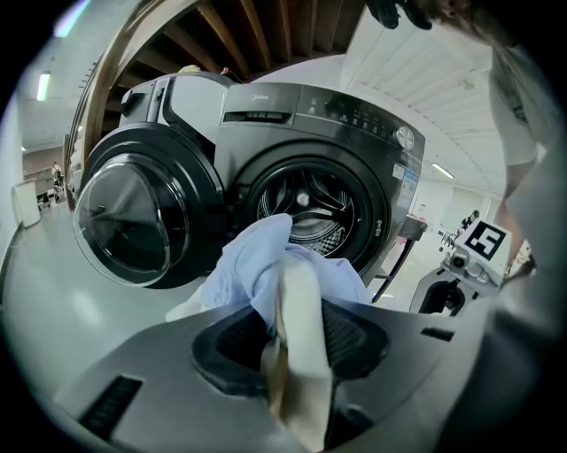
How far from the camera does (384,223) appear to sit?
341mm

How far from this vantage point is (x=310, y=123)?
0.862ft

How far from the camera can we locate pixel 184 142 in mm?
225

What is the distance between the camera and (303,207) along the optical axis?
2.615 ft

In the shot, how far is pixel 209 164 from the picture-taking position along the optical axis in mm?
274

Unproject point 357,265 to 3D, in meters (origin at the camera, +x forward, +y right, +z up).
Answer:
(0.406, 0.237, -0.125)

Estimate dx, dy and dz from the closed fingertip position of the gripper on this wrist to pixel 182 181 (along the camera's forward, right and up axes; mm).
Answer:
(134, -234, 156)

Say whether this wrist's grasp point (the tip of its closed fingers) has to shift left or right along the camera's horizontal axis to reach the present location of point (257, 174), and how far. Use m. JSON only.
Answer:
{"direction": "left", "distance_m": 0.082}

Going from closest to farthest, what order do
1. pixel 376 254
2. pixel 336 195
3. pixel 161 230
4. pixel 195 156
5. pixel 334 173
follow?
pixel 161 230
pixel 195 156
pixel 334 173
pixel 376 254
pixel 336 195

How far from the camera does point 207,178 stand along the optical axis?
275 millimetres

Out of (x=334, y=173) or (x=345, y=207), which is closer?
(x=334, y=173)

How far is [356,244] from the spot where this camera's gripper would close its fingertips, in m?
0.35

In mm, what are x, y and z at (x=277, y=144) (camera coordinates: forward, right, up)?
(292, -20, 202)

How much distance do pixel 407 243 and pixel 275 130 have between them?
117.8cm

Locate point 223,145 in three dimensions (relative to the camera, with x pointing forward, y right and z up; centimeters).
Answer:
(30.8, -16.7, 22.3)

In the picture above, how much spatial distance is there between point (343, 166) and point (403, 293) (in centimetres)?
184.0

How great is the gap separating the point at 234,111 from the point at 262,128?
10.4cm

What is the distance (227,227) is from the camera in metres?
0.36

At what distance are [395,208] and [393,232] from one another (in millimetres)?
79

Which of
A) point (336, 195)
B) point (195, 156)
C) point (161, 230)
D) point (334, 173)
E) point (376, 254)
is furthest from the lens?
point (336, 195)

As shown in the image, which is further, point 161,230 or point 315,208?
point 315,208

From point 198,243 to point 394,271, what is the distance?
51.08 inches

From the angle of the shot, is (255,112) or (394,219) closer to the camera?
(255,112)

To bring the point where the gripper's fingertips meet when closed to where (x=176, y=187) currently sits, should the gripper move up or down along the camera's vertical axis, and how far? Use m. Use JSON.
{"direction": "up", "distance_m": 0.143}

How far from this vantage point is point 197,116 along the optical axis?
35.8 cm

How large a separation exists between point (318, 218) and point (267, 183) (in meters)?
0.52

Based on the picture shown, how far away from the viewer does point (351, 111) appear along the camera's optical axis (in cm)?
24.1
